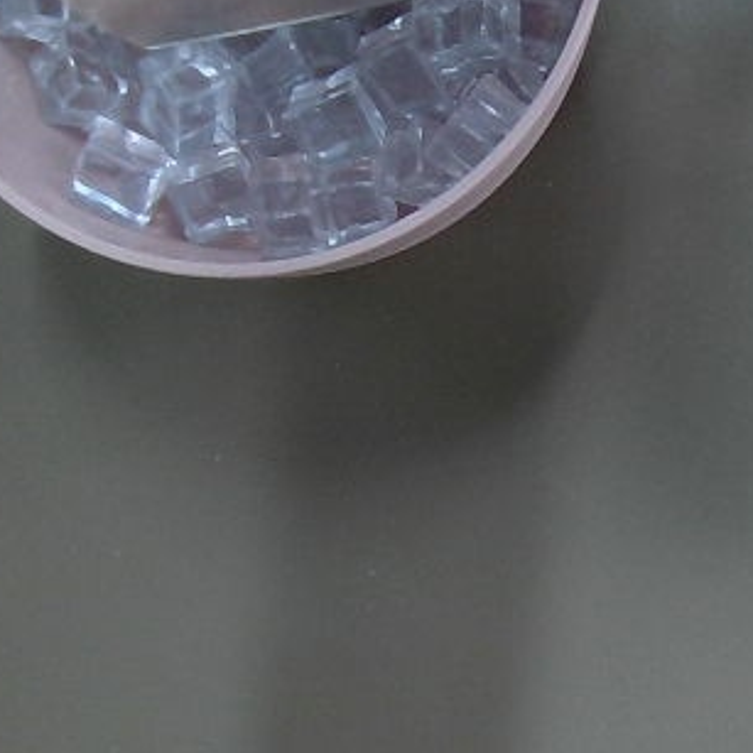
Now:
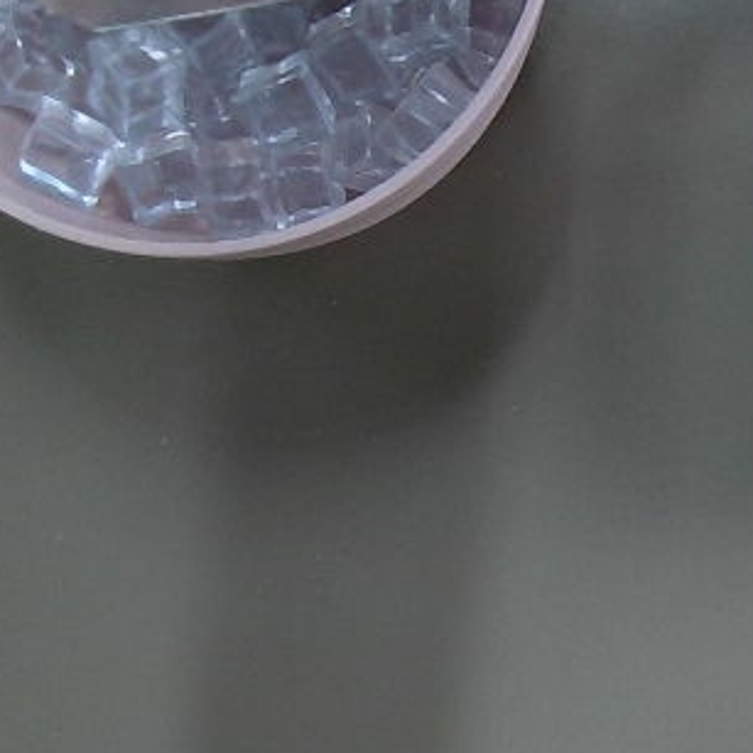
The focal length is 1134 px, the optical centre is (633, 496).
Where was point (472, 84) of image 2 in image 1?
[524, 95]
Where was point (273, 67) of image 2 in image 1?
[323, 82]
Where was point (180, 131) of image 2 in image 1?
[231, 148]
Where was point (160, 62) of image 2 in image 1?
[212, 79]
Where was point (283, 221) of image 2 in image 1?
[334, 238]
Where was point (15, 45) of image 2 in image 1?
[68, 64]
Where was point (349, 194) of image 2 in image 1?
[401, 209]
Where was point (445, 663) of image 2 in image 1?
[498, 682]
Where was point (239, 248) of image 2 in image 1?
[290, 268]
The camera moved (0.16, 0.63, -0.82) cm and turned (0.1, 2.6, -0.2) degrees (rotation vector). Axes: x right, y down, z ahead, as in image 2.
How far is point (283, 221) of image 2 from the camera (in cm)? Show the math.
In image 1: (334, 238)
Lens distortion: small
With the camera's turn undone = (334, 238) rotated by (-0.1, -2.6, 0.2) degrees = (279, 236)
Disparity in y = 236 − 221 = 15 px
Pixels from centre = 236 − 496 = -260 px
Depth = (focal length × move down − pixels from centre × move ahead) / disparity = (1134 × 0.63 − (-260) × (-0.82)) / 15 = (714.42 − 213.2) / 15 = 501.22 / 15 = 33.4 cm
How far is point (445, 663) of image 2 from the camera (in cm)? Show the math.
In image 1: (498, 682)
Lens distortion: small
With the camera's turn undone = (498, 682) rotated by (-0.1, -2.6, 0.2) degrees = (445, 685)
Disparity in y = 685 − 663 = 22 px
Pixels from centre = 685 − 496 = 189 px
Depth = (focal length × move down − pixels from centre × move ahead) / disparity = (1134 × 0.63 − 189 × (-0.82)) / 22 = (714.42 − (-154.98)) / 22 = 869.4 / 22 = 39.5 cm
